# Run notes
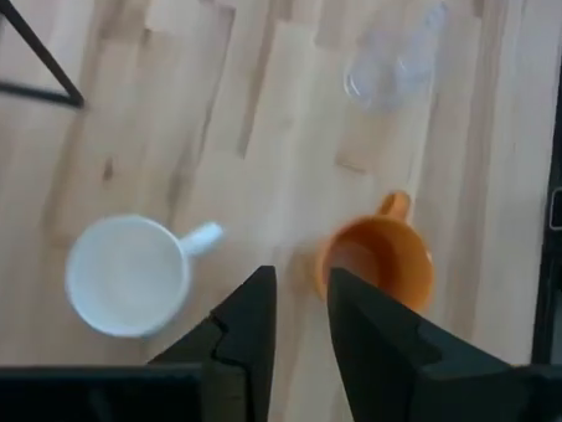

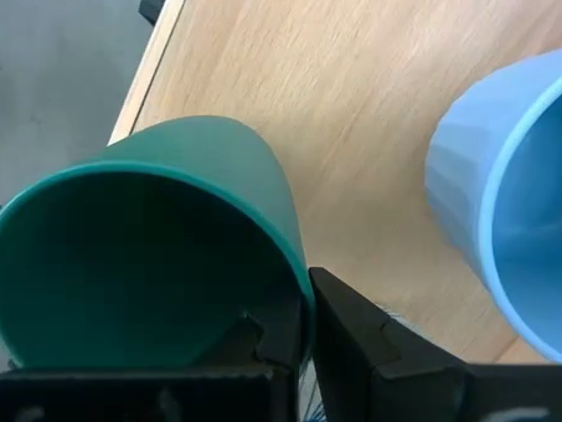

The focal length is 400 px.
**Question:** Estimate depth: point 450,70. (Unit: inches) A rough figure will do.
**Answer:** Approximately 7 inches.

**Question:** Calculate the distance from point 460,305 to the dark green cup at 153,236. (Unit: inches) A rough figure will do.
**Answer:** My estimate is 6 inches.

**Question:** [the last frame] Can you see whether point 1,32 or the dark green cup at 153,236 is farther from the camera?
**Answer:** Point 1,32, it's more distant.

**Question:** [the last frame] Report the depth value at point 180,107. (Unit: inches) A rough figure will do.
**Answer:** The depth is 7 inches.

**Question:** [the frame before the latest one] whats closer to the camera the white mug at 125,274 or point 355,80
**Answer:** Pretty sure it's the white mug at 125,274.

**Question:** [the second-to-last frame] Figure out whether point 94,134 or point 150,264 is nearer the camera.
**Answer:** Closer: point 150,264

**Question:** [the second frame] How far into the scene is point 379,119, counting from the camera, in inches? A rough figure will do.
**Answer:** I'd estimate 7 inches.

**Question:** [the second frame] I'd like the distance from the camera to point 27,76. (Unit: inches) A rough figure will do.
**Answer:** The camera is 48 inches from point 27,76.

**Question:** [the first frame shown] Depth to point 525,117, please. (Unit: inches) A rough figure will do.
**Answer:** It's roughly 17 inches from the lens.

